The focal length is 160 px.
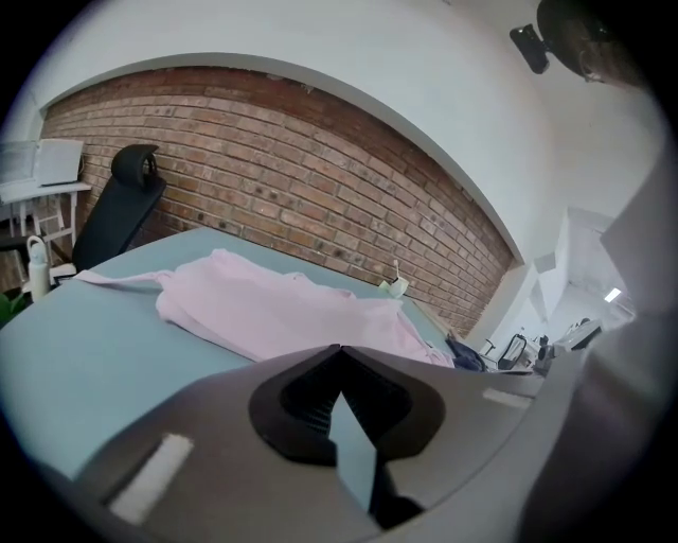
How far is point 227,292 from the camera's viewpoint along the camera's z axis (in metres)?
0.257

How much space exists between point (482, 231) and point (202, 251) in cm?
143.5

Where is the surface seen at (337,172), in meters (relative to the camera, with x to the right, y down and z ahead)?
(-0.002, -0.391, 0.577)

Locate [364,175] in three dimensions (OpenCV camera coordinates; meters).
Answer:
(0.112, -0.393, 0.599)

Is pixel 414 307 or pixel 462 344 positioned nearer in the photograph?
pixel 462 344

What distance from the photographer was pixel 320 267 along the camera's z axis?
0.685m

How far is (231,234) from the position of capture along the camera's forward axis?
579 millimetres

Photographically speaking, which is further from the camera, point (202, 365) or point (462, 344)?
point (462, 344)

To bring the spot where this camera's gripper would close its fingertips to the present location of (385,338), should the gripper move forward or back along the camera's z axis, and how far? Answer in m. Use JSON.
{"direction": "forward", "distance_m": 0.175}

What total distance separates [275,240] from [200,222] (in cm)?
34.0

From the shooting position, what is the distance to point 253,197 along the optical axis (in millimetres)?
549

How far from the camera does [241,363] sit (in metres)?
0.172

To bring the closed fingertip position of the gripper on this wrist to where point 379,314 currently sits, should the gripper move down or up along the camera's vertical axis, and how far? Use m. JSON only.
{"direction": "down", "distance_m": 0.049}

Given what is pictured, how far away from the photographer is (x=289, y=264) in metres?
0.576

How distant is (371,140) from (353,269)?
0.576m

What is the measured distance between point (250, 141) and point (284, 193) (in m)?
0.253

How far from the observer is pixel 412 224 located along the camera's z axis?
719 millimetres

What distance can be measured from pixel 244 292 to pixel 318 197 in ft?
1.546

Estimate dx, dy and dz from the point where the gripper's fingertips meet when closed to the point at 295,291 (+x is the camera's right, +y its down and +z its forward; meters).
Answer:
(-0.109, -0.004, 0.257)

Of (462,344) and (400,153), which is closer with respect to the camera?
(462,344)

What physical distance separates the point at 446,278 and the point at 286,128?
1.144 m

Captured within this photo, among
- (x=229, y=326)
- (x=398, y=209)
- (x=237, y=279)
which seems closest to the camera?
(x=229, y=326)

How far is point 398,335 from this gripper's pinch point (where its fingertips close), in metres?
0.238

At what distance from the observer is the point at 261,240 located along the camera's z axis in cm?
61.4

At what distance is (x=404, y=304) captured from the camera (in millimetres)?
711

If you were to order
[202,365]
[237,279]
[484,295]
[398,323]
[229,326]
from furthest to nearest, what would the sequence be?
[484,295] > [398,323] > [237,279] > [229,326] > [202,365]

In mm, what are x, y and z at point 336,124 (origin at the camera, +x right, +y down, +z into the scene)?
(-6, -578, 502)
